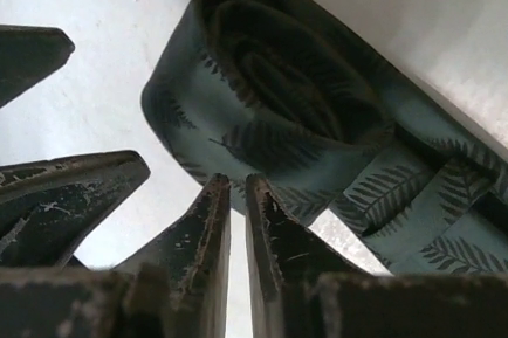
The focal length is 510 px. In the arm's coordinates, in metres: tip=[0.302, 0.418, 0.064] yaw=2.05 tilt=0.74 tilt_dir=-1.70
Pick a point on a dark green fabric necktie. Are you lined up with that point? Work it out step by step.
Dark green fabric necktie: pixel (276, 101)
Going straight down, the gripper lands at: (246, 174)
Offset right in the image ≈ -0.001 m
Offset up in the image ≈ 0.017 m
Image right, in the arm's axes = (cos(yaw), sin(yaw)) = (cos(2.05), sin(2.05)) = (-0.461, 0.887)
Image up, in the arm's axes = (-sin(yaw), cos(yaw)) = (-0.887, -0.461)
Move = offset right · image right + offset up · image up = -0.001 · (-0.461, 0.887) + 0.017 · (-0.887, -0.461) = (-0.015, -0.009) m
Target = tip + move = (0.302, 0.418) + (-0.015, -0.009) = (0.287, 0.409) m
Length of the move = √((-0.015)² + (-0.009)²) = 0.017 m
Lined up (within 0.02 m)? 0.017 < 0.02, so yes
